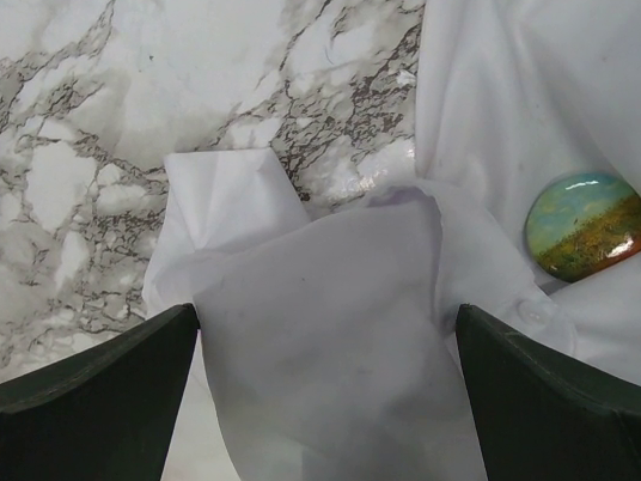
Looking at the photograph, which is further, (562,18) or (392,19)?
(392,19)

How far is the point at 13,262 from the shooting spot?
295 millimetres

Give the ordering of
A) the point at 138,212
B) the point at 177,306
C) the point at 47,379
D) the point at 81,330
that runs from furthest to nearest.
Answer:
the point at 81,330
the point at 138,212
the point at 177,306
the point at 47,379

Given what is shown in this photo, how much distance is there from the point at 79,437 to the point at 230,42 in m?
0.181

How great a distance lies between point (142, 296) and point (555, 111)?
8.87 inches

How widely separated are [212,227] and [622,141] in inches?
6.65

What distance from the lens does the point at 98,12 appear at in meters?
0.237

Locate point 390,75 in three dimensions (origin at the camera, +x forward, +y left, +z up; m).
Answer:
(0.196, -0.029, 0.068)

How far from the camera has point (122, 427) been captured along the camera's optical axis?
103mm

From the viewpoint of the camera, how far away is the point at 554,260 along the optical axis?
0.182m

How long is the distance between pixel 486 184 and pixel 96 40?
20.2 cm

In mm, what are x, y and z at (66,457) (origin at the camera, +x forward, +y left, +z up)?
(83, 45, -38)

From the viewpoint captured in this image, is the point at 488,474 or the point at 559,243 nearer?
the point at 488,474

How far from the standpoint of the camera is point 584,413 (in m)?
0.068

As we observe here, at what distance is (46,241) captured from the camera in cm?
28.2

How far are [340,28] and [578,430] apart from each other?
0.178m

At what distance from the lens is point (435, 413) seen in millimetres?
151

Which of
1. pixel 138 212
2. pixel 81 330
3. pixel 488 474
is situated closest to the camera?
pixel 488 474

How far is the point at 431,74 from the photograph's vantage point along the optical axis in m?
0.190

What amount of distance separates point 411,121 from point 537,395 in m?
0.137

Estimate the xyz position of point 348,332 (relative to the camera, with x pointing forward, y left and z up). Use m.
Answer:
(0.150, -0.009, -0.030)

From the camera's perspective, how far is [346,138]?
208 mm

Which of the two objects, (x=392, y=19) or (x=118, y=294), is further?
(x=118, y=294)
